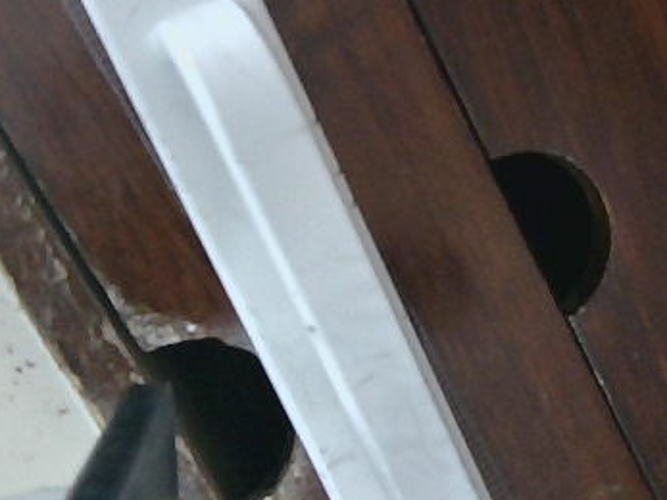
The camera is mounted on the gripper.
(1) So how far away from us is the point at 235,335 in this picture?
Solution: 178 mm.
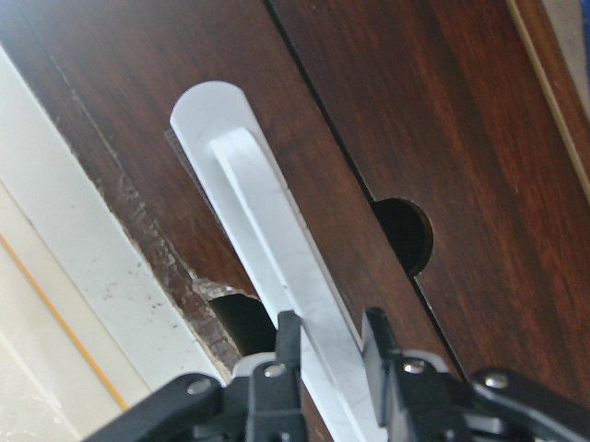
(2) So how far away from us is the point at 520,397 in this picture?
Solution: 97 mm.
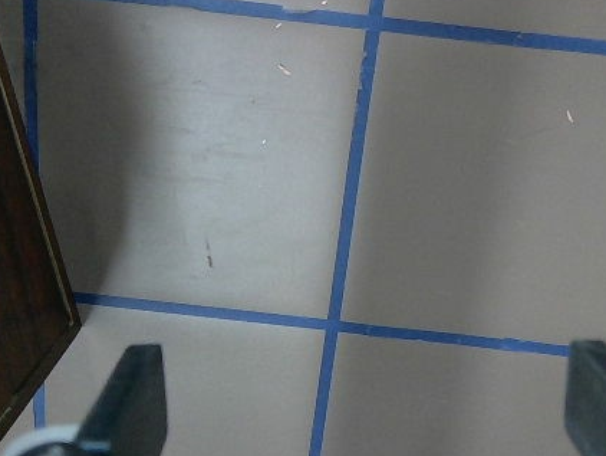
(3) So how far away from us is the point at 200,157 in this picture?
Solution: 492 mm.
